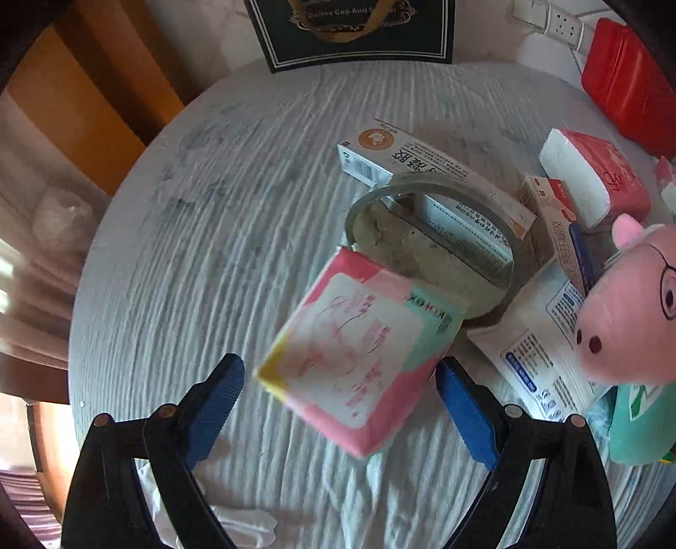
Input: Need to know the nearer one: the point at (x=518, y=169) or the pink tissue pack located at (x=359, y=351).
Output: The pink tissue pack located at (x=359, y=351)
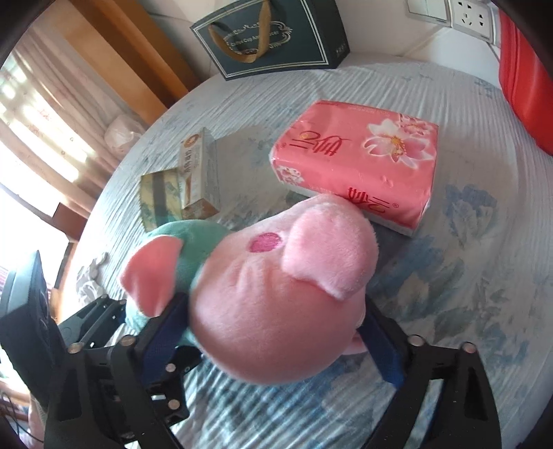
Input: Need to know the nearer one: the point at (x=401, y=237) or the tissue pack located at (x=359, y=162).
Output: The tissue pack located at (x=359, y=162)
